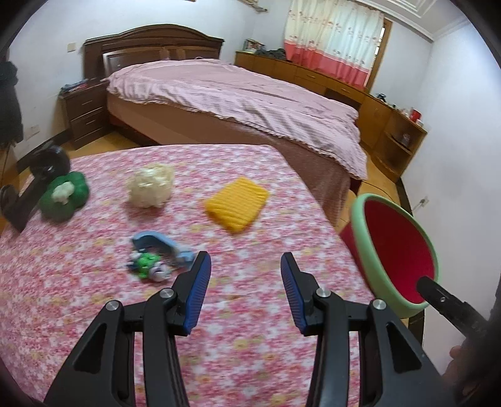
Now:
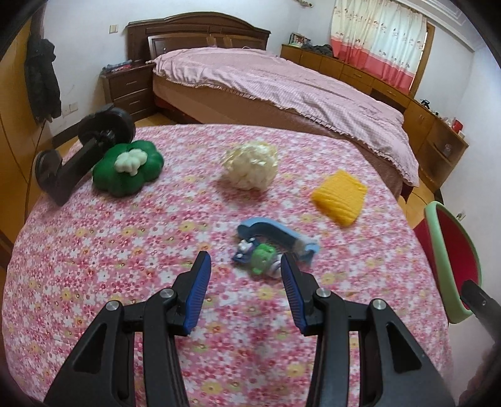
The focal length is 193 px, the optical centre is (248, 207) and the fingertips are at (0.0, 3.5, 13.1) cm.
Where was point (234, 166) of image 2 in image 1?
[131, 190]
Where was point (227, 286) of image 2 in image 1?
[122, 287]
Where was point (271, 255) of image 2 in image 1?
[151, 262]
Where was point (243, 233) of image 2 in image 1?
[137, 245]
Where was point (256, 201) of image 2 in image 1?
[154, 216]
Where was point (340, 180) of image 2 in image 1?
[236, 188]
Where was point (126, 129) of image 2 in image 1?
[62, 163]
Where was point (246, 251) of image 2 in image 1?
[135, 260]
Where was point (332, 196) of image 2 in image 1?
[221, 205]
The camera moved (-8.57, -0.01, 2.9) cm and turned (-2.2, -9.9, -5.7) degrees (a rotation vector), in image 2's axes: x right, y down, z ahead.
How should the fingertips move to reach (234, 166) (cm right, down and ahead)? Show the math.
Match in image 1: (131, 190)
Lens distortion: too large to triangulate
Depth ≈ 18.8 cm
Right of the camera = (x - centre x) × depth / focal length = (234 - 248) × 18.8 / 193 = -1.4 cm
Down from the camera = (y - centre y) × depth / focal length = (166 - 207) × 18.8 / 193 = -4.0 cm
From the fingertips = (right, down, depth) - fingertips = (-1.4, -4.0, 18.8) - (0.0, 3.5, 13.1) = (-1.4, -7.5, 5.7) cm
Is that point where the fingertips would close? no
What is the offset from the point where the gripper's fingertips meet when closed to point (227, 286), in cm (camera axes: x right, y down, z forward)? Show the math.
Match in image 1: (122, 287)
Lens distortion: too large to triangulate
Depth ≈ 14.0 cm
Right of the camera ≈ -1.6 cm
Down from the camera ≈ 6.2 cm
From the fingertips = (right, down, depth) - fingertips = (-1.6, 6.2, 14.0) - (0.0, 3.5, 13.1) = (-1.6, 2.7, 0.9) cm
Is that point where the fingertips would close? no
